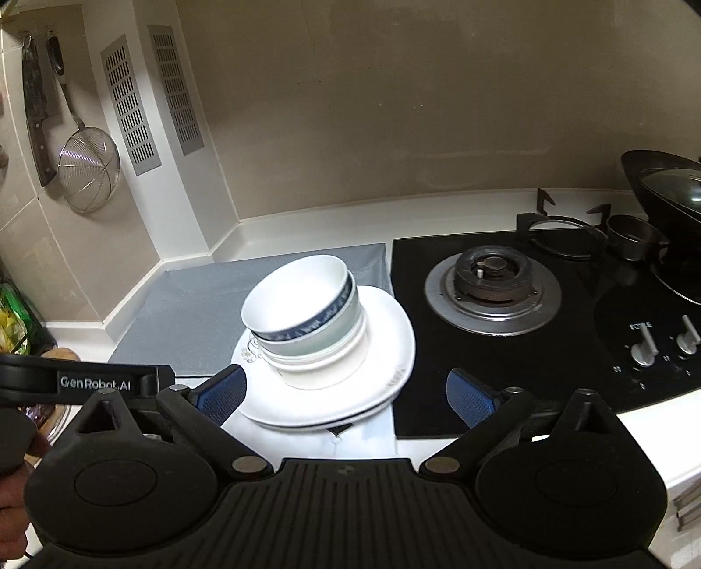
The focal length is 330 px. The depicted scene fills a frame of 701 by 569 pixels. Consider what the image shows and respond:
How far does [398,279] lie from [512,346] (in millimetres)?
219

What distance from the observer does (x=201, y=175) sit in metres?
0.60

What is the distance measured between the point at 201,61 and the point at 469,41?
21.03 inches

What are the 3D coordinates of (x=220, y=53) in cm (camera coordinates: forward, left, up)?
(49.9, 26.2, 49.1)

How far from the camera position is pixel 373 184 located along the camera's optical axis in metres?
0.65

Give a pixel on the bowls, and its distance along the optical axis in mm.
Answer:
(298,298), 354 mm

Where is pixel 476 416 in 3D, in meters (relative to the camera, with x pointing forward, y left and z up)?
(0.103, -0.045, -0.043)

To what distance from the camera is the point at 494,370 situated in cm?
35.1

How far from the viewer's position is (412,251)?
0.58 meters

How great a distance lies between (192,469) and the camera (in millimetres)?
52

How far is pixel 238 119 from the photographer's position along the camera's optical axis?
591mm

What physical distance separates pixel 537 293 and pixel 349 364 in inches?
11.54

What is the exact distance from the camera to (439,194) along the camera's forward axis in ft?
2.10

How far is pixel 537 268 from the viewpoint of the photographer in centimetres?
46.6

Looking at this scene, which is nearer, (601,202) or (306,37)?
(306,37)

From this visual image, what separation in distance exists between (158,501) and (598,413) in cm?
10.5

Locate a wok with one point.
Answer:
[670, 210]

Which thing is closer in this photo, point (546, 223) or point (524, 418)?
point (524, 418)

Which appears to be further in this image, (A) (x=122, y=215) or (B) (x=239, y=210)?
(B) (x=239, y=210)
